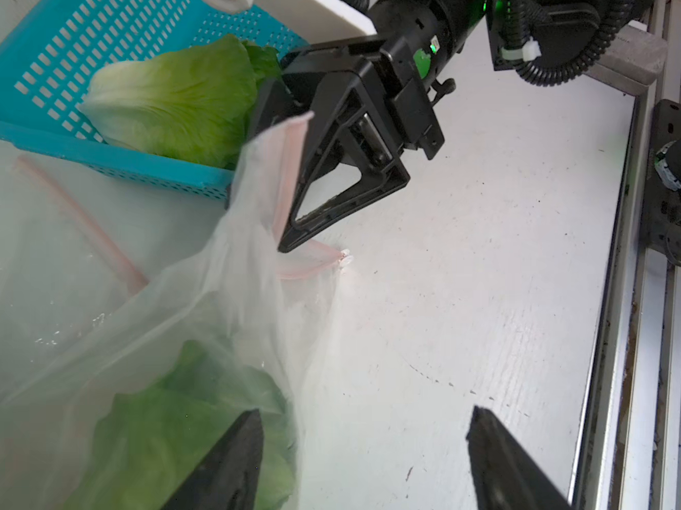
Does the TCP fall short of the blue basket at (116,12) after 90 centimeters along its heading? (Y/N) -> N
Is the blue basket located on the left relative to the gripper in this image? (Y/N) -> Y
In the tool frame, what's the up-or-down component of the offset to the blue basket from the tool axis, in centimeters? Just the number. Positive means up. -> 11.7
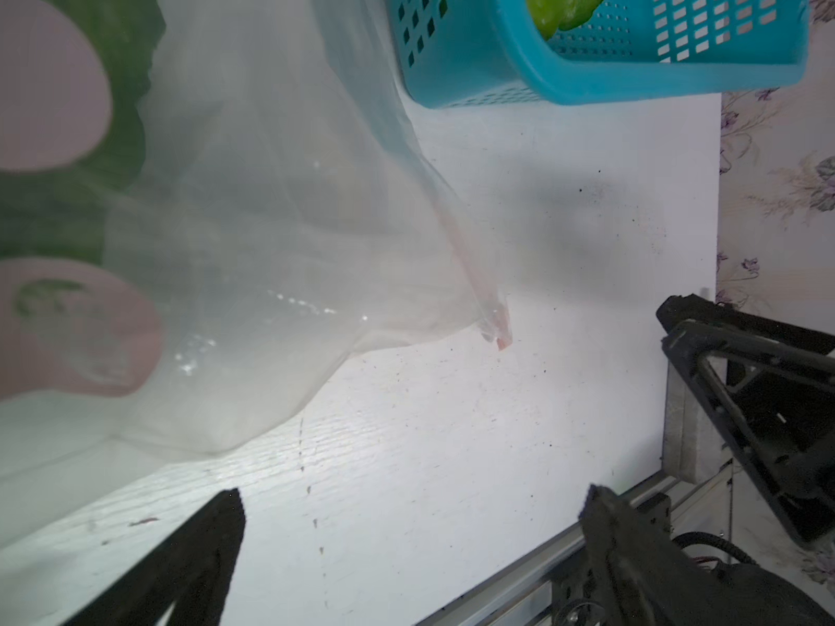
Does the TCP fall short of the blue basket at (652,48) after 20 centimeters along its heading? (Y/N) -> Y
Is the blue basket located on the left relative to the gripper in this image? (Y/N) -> N
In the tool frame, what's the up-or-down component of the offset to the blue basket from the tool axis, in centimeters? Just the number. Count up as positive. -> 14.4
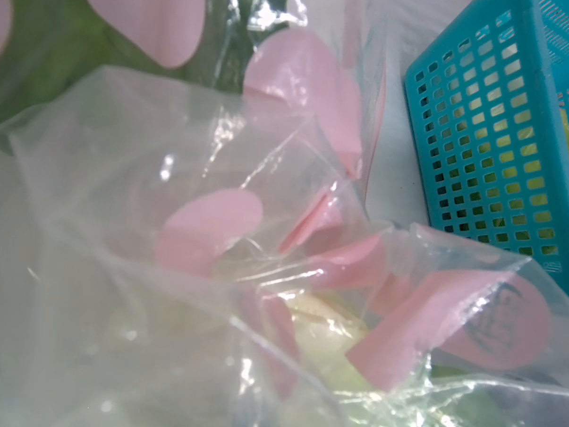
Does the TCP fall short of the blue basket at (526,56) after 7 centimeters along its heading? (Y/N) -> Y
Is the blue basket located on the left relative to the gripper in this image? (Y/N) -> N
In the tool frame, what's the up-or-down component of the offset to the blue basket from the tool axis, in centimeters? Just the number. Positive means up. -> 9.3
